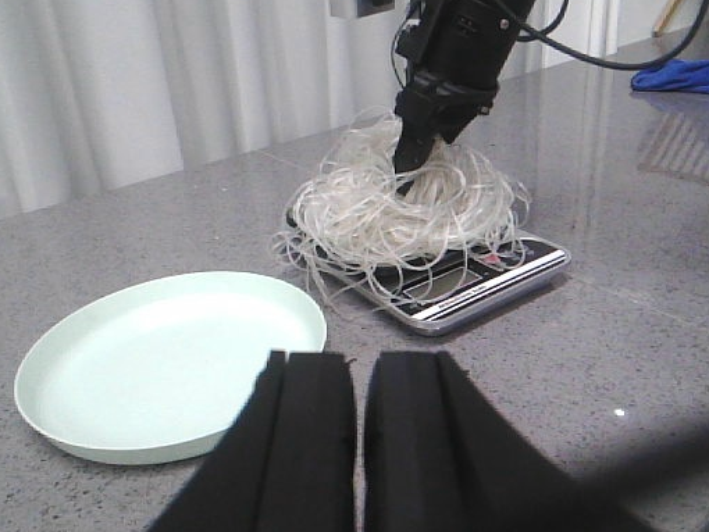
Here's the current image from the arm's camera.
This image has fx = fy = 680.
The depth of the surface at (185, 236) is 63.2cm.
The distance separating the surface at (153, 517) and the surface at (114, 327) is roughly 17.8cm.
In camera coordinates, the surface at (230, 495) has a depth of 7.6cm.
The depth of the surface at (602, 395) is 38.5cm.
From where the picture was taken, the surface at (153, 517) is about 33.2cm away.
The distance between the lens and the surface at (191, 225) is 65.4cm.
